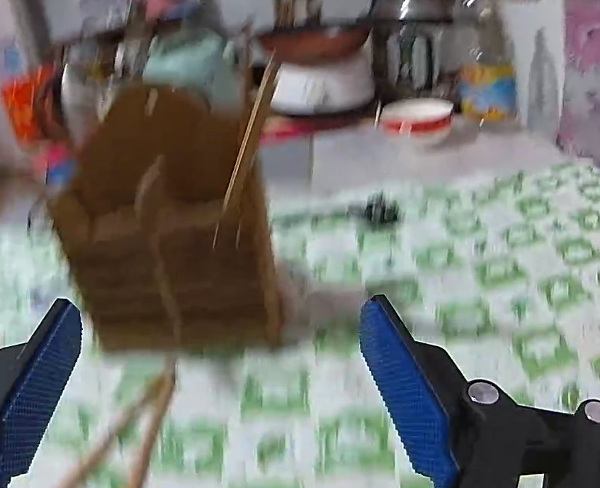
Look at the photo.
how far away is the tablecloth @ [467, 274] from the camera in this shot 13.7 inches.
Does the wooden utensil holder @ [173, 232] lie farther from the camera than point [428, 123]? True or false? False.
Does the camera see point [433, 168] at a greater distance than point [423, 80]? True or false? False.
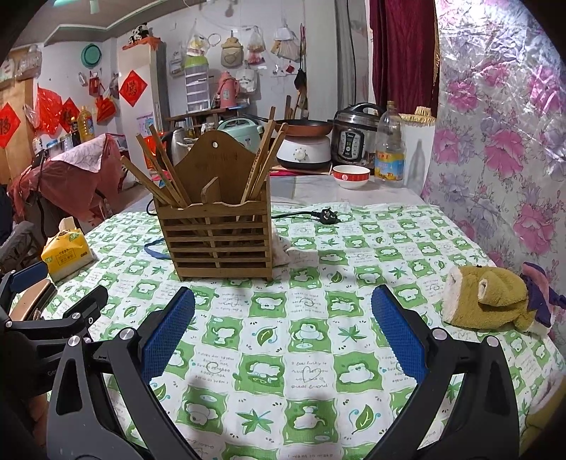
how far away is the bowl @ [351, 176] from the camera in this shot 24.0 inches.
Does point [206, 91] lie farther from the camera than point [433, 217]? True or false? True.
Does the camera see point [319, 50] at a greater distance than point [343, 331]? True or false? True.
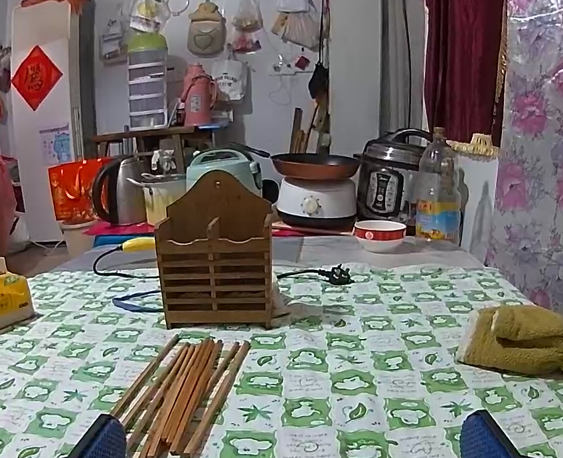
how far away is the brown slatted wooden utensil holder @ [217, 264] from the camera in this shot 19.6 inches.
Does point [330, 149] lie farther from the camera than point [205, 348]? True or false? True.
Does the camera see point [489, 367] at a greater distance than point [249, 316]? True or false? False.
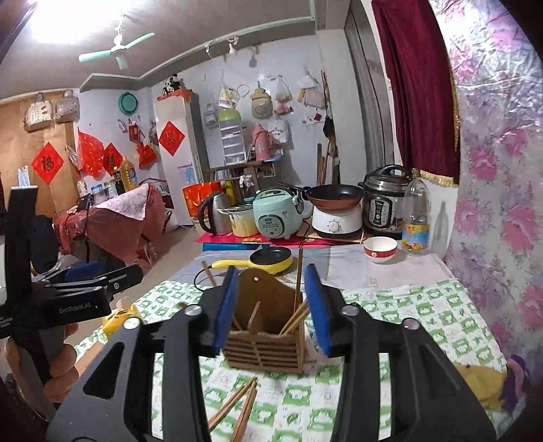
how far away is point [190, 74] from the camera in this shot 85.5 inches.
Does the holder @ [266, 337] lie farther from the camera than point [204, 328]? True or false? True.
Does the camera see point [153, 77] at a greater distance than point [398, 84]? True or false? True.
